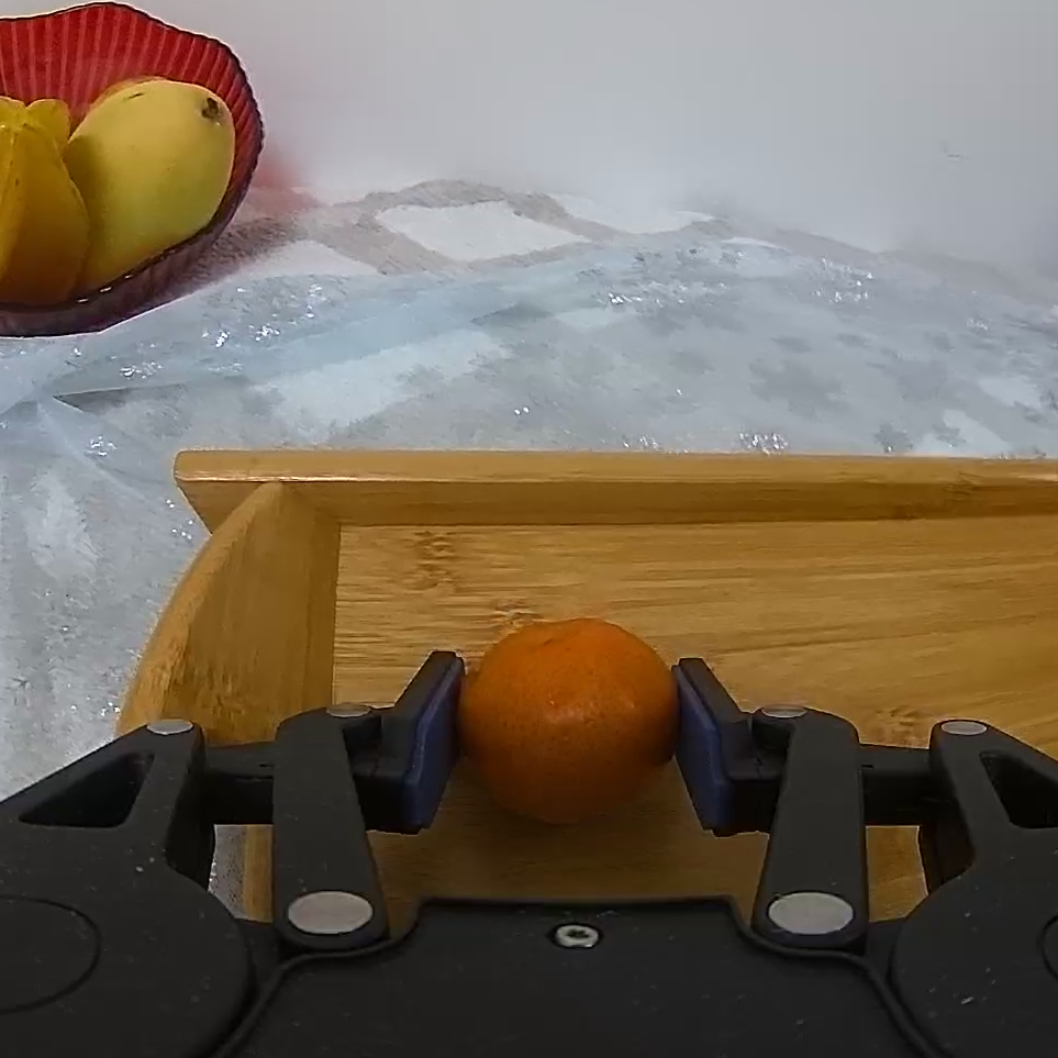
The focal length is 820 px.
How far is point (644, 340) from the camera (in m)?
0.33
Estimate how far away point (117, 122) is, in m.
0.27
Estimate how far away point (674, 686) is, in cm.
13.7
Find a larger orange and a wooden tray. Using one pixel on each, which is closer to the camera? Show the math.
Larger orange: at (569, 709), depth ≈ 12.6 cm
Wooden tray: at (899, 596), depth ≈ 21.2 cm
Comparison: 12.6 < 21.2
Closer to the camera: larger orange
